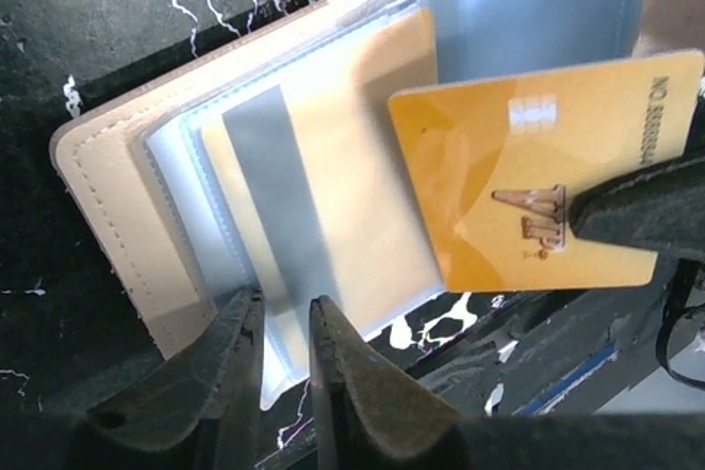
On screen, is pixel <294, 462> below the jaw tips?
Yes.
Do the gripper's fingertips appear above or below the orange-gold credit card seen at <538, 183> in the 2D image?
Below.
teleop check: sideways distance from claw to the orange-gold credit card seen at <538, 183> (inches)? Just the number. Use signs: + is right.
+2.2
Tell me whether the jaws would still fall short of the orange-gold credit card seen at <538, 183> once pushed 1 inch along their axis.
No.
